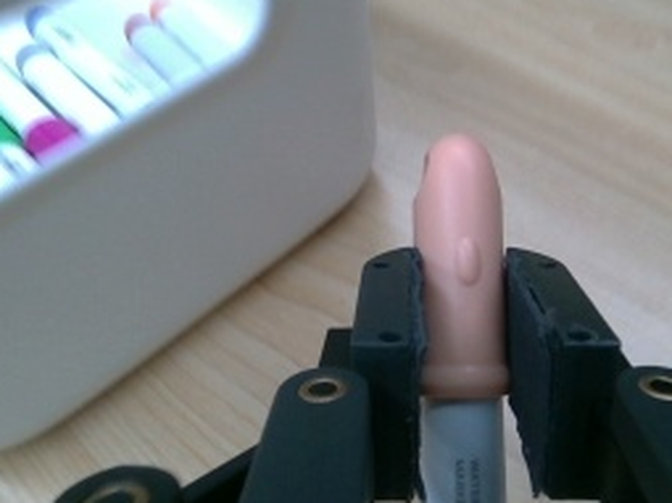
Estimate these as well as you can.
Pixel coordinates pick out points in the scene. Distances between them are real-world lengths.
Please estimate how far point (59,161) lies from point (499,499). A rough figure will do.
10 cm
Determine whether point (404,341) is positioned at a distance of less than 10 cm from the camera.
yep
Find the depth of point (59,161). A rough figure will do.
11 cm
